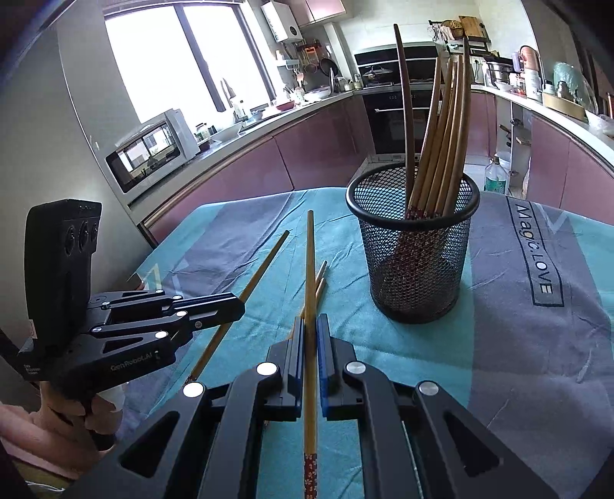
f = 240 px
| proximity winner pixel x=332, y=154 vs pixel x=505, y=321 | pixel x=505, y=321 |
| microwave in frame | yes |
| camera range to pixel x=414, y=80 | 153.1 centimeters |
